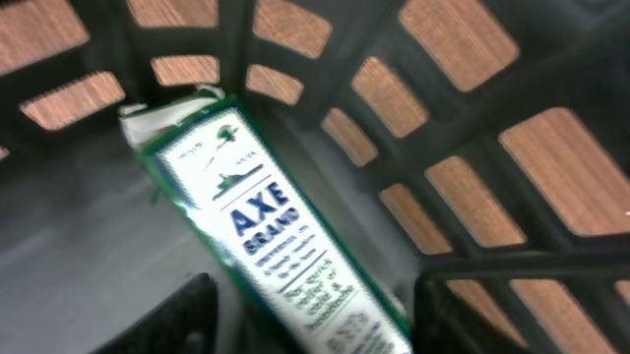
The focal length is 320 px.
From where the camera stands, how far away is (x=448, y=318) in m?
0.063

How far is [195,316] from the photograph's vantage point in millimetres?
71

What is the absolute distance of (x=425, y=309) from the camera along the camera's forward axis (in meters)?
0.070

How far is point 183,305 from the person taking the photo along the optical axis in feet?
0.227

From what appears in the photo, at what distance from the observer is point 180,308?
0.068 meters

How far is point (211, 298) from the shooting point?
7.9cm
